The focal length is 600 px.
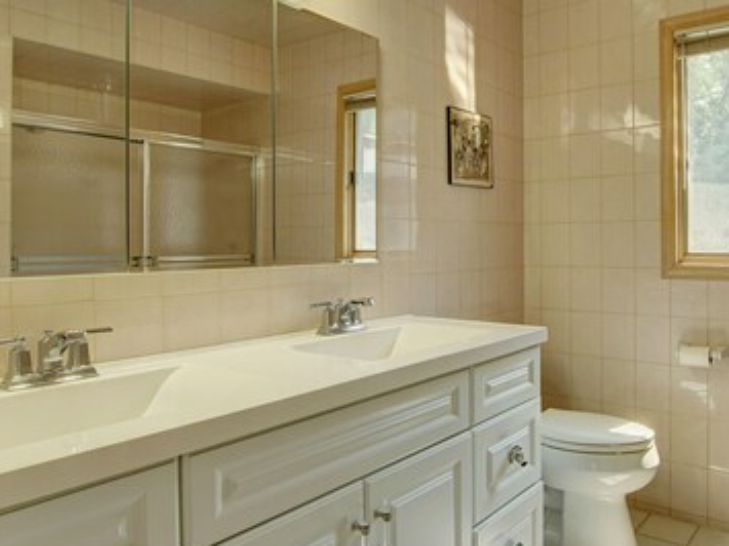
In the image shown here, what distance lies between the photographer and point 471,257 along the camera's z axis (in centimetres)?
238

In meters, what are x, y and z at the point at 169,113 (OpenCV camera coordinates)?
(-0.45, -0.39, 1.54)

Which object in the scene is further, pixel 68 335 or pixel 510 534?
pixel 510 534

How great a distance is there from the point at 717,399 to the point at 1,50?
7.86 feet

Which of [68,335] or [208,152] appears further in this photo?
[208,152]

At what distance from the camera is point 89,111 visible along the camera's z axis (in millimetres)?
1411

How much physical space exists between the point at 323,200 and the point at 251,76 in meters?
0.40

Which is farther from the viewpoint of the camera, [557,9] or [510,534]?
[557,9]

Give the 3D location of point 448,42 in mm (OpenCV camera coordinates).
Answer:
(325, -883, 2235)

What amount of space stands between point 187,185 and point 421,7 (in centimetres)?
112

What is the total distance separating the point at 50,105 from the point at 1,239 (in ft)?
0.94

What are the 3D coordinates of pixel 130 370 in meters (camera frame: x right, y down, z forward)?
(-0.45, 0.19, 1.33)

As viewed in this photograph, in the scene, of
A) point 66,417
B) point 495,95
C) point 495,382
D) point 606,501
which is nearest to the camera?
point 66,417

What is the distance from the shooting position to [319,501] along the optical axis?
112 cm

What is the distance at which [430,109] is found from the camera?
2.16m

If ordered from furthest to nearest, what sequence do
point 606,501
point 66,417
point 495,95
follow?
point 495,95 > point 606,501 > point 66,417

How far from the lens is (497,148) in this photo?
2504 mm

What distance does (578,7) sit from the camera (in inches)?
96.8

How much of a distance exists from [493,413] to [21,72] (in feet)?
4.18

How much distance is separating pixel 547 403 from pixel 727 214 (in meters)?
1.13

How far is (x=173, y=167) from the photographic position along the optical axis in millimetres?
1543

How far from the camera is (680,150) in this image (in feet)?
7.28

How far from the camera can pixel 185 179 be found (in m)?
1.57
